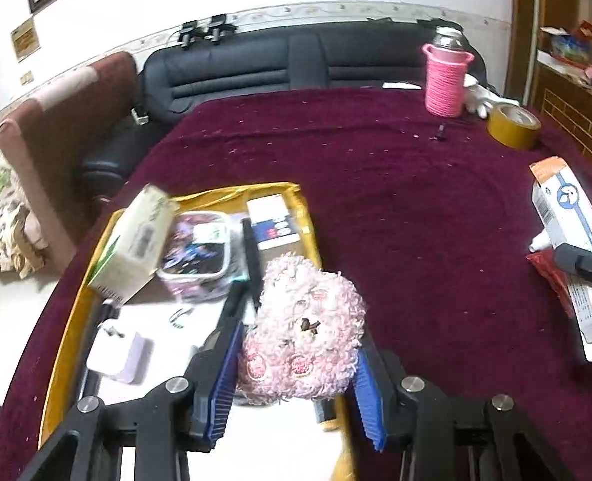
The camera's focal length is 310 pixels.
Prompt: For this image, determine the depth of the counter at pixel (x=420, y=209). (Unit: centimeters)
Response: 33.8

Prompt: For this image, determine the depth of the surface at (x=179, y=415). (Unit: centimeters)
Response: 6.6

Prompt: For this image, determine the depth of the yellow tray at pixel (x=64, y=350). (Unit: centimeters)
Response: 19.1

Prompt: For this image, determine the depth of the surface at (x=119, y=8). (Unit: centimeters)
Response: 119.6

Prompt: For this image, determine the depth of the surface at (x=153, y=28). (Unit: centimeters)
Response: 132.4

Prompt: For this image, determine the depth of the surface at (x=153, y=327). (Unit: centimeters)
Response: 24.7

